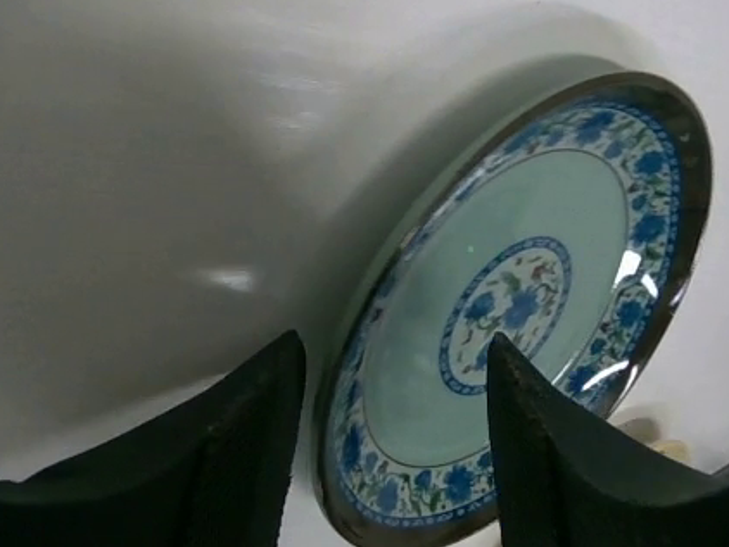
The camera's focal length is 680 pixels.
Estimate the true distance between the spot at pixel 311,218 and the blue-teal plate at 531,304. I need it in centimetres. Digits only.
8.8
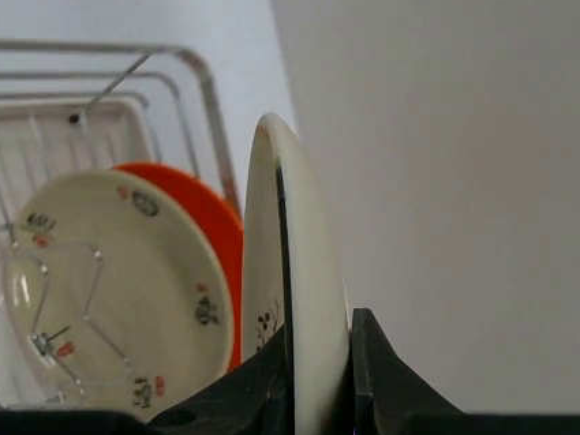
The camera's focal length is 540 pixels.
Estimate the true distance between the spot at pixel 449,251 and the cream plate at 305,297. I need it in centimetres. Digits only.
41.3
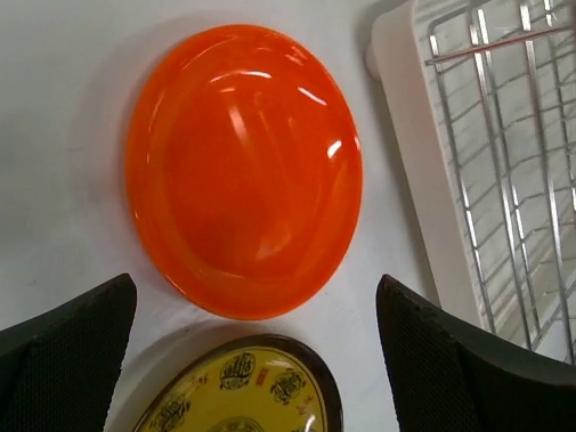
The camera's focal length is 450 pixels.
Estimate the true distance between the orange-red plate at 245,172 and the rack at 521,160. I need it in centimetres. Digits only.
29.1
